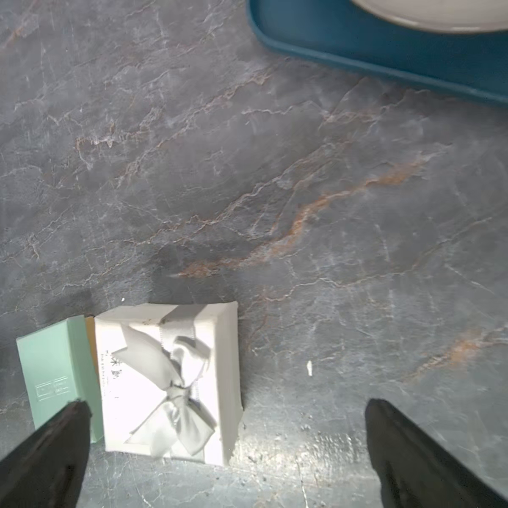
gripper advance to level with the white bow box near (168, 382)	0.042m
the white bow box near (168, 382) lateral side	Left
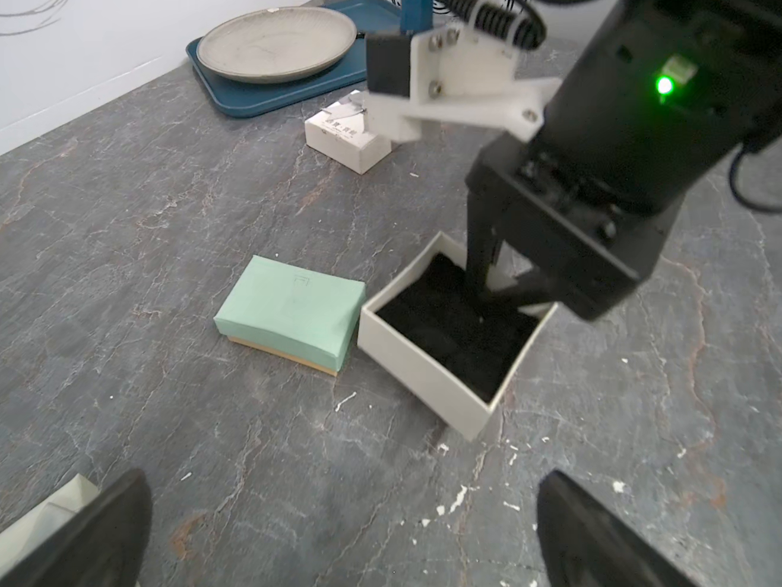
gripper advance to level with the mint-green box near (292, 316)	0.135m
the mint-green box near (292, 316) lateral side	Left
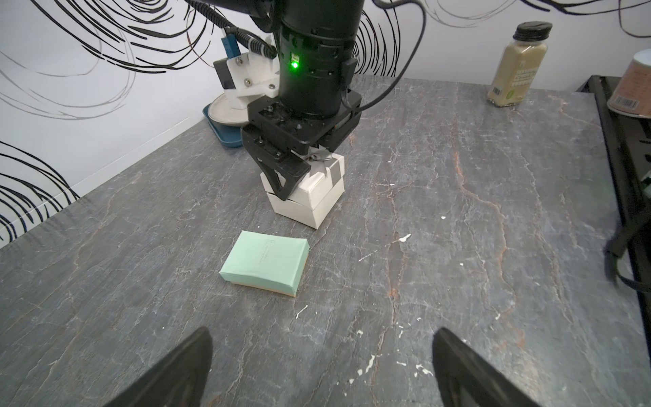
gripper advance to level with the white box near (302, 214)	0.181m
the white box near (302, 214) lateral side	Left
